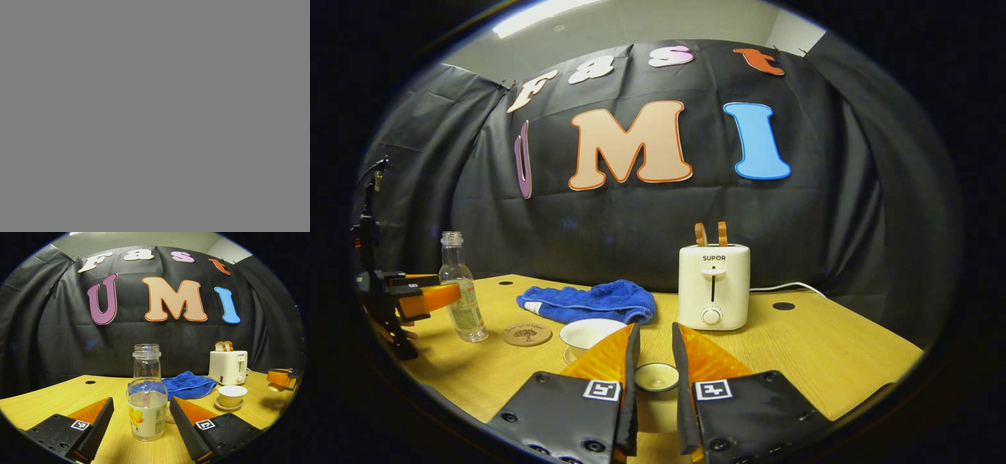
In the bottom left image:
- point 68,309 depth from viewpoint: 22.4 inches
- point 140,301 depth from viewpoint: 21.8 inches
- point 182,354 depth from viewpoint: 22.8 inches
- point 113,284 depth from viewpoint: 21.4 inches
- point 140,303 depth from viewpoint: 21.8 inches
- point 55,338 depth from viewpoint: 20.8 inches
